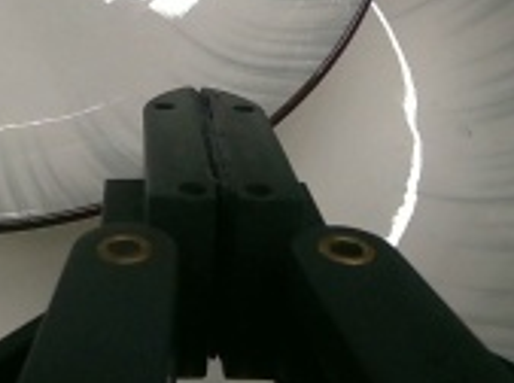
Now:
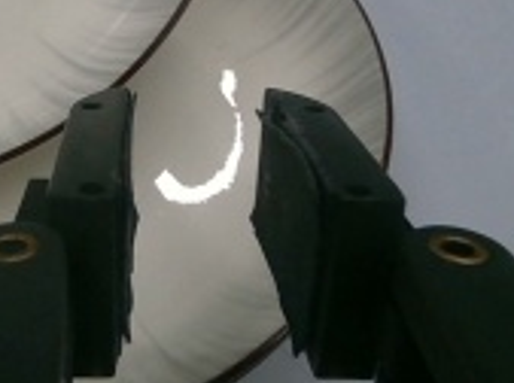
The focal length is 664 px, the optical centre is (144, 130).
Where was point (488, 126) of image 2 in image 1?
out of view
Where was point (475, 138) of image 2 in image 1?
out of view
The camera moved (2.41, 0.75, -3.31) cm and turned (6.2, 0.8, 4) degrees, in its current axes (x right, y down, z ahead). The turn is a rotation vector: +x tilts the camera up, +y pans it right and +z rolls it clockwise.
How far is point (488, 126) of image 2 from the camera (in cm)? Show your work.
In image 1: out of view, so can't triangulate
Estimated depth ~ 19.7 cm
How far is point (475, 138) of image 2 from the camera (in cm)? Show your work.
In image 1: out of view, so can't triangulate
Estimated depth ~ 19.4 cm
